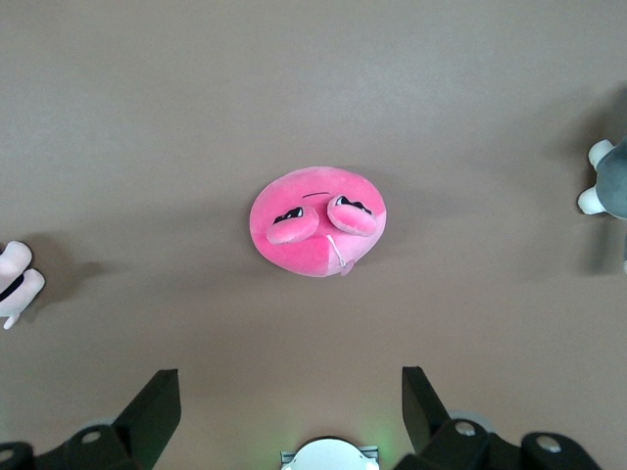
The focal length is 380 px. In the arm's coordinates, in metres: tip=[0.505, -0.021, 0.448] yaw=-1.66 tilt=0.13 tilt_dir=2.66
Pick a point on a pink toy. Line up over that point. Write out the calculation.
Pink toy: pixel (318, 215)
Where the gripper would land: (316, 229)
Gap right in the picture ≈ 0.004 m
Gap up in the picture ≈ 0.015 m
Picture right, in the arm's axes = (cos(yaw), sin(yaw)) = (cos(-1.66), sin(-1.66)) = (-0.089, -0.996)
Picture up, in the arm's axes = (-sin(yaw), cos(yaw)) = (0.996, -0.089)
Move = gap right × picture right + gap up × picture up = 0.004 × (-0.089, -0.996) + 0.015 × (0.996, -0.089) = (0.015, -0.005) m
New position = tip + move = (0.505, -0.021) + (0.015, -0.005) = (0.520, -0.026) m
Distance to move = √(0.015² + (-0.005)²) = 0.016 m
Already lined up (within 0.02 m)? 0.016 < 0.02, so yes
